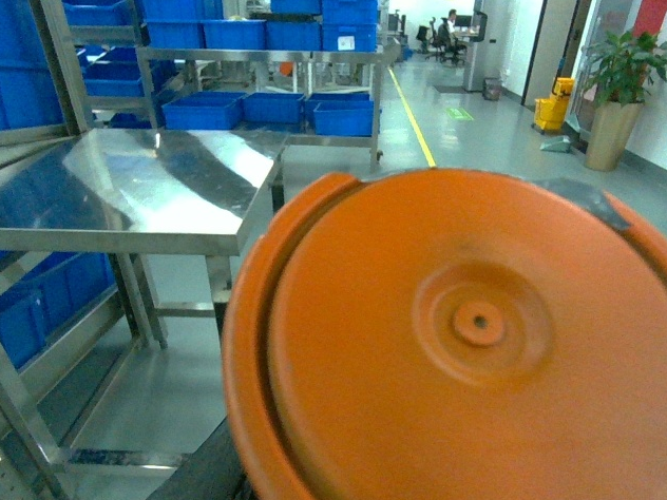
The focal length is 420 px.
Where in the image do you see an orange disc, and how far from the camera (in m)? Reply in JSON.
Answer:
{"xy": [459, 347], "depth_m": 0.072}

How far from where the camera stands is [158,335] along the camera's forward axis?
150.1 cm

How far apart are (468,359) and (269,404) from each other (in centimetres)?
3.4

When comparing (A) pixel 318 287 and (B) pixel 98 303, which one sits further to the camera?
(B) pixel 98 303

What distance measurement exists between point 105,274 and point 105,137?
0.541m

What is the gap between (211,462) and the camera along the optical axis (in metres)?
0.070

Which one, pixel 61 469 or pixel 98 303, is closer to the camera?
pixel 61 469

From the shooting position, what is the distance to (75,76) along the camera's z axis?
1088 mm

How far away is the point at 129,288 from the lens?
138.0 centimetres

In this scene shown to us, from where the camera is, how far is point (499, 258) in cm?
8.0

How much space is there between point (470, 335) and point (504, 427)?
0.015m

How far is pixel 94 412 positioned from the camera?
122.7 centimetres

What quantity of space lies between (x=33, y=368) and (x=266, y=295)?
1.239 meters

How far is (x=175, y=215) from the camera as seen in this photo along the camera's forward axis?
27.02 inches

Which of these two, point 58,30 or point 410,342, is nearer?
point 410,342

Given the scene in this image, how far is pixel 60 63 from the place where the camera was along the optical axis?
105.4 cm

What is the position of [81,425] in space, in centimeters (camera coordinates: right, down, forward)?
(-69.7, 48.8, 116.4)

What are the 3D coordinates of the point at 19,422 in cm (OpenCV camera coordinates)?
(-64.8, 35.7, 87.1)
